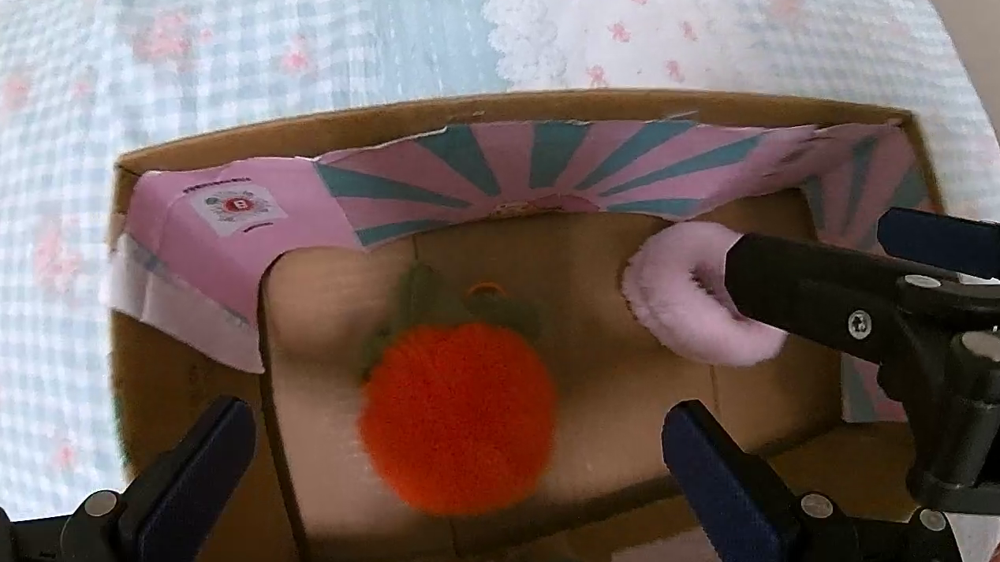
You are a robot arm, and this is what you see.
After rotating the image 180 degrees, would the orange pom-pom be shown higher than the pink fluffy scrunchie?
Yes.
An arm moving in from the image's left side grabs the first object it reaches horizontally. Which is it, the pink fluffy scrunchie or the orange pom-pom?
The orange pom-pom.
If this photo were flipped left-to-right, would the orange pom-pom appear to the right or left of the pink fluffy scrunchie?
Right.
